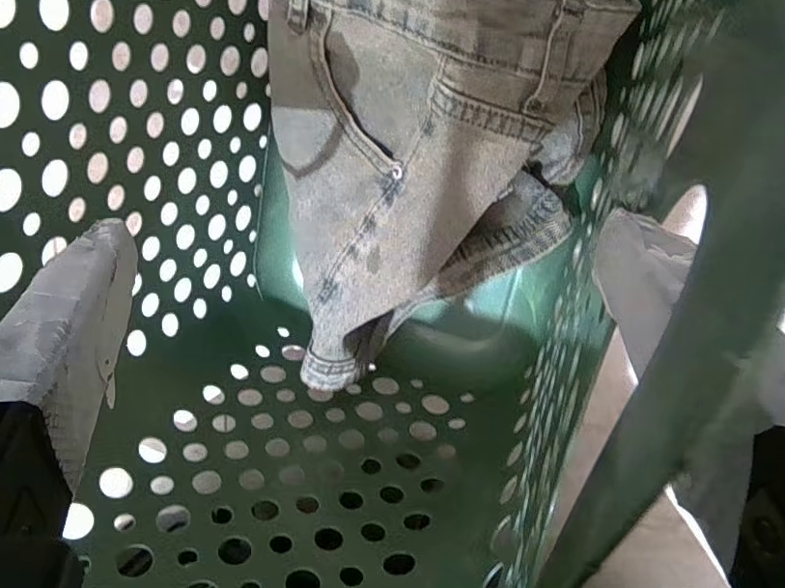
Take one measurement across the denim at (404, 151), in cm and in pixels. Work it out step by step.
Real size ≈ 17.9 cm
Opposite edges: (278, 151), (586, 151)
Size in the image = 586 - 278 = 308 px
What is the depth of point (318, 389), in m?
0.422
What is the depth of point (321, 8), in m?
0.321
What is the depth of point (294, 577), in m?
0.299
